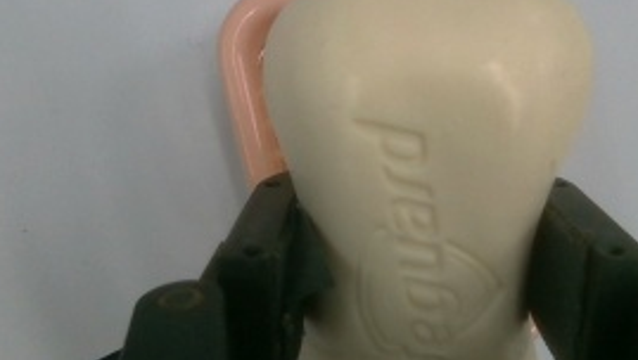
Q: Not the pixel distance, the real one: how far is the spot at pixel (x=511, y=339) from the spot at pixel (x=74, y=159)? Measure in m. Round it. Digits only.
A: 0.15
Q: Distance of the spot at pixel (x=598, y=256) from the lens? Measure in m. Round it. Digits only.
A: 0.07
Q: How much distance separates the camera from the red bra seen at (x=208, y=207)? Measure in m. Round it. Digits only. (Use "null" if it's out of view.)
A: null
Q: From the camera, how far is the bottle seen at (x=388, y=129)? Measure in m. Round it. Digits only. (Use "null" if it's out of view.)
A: null
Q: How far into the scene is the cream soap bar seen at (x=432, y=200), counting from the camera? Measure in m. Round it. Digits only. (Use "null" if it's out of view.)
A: 0.08
